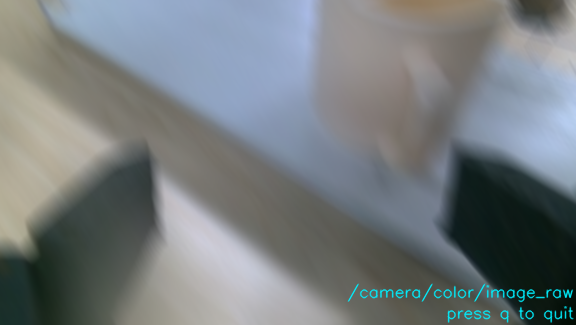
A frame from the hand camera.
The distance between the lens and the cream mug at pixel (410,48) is 0.144 m.
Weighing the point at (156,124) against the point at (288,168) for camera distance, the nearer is the point at (288,168).
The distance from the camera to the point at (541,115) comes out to 0.225 m.
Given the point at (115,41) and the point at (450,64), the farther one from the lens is the point at (115,41).
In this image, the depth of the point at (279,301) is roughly 0.187 m.
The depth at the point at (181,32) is 0.280 m.
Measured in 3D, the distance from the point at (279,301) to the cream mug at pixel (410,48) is 0.127 m.
